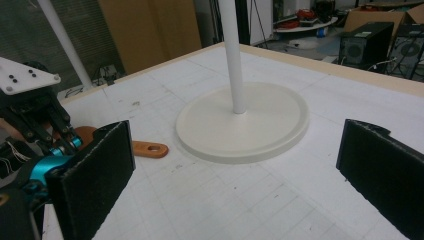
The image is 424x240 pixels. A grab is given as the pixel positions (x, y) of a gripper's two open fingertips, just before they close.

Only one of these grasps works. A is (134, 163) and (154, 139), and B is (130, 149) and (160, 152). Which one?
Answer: A

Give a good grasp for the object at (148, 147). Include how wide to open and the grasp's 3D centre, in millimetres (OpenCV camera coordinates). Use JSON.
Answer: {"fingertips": [[143, 162], [158, 141]], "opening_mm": 45, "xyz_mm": [-88, 46, 317]}

